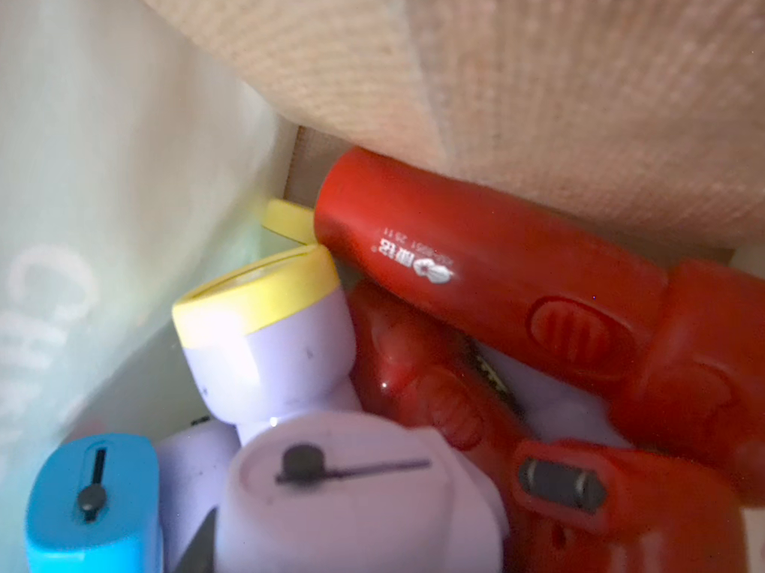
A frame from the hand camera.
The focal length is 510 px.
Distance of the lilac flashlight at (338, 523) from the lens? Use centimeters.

6.6 cm.

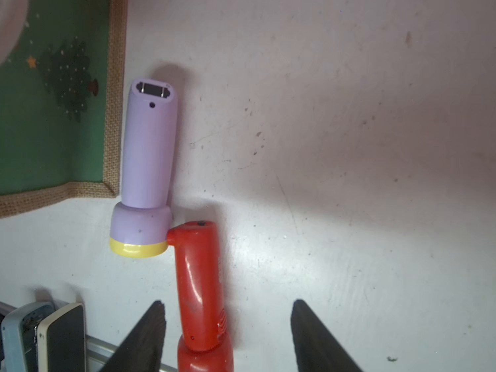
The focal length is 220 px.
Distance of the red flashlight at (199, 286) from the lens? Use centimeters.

16.1 cm.

